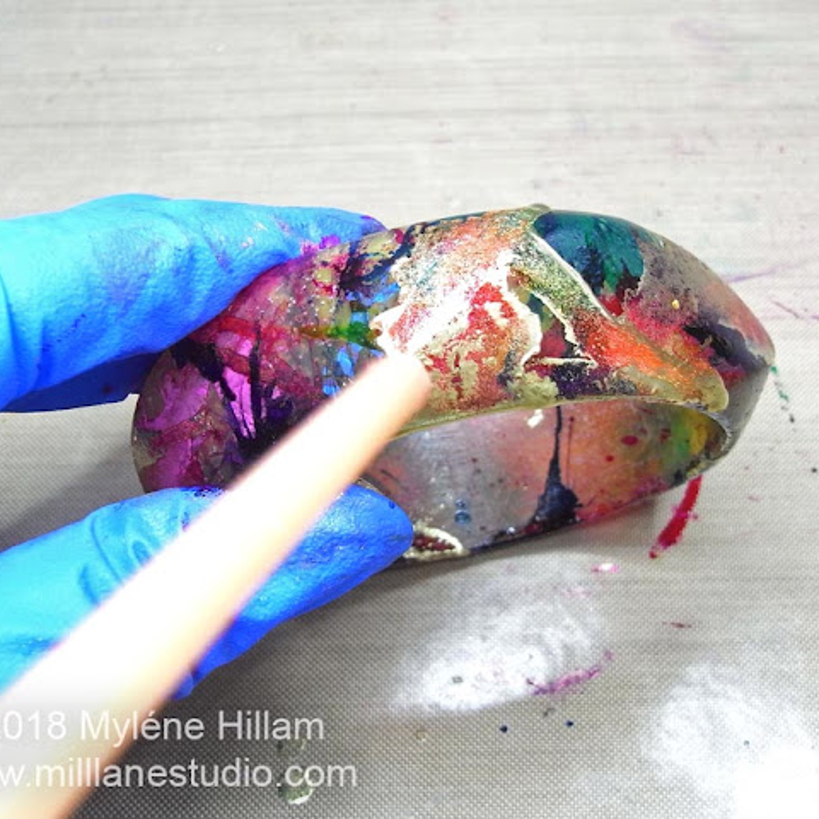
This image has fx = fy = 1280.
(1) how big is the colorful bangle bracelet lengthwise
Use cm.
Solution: 8.3
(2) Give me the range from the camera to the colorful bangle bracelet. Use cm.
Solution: 16.4
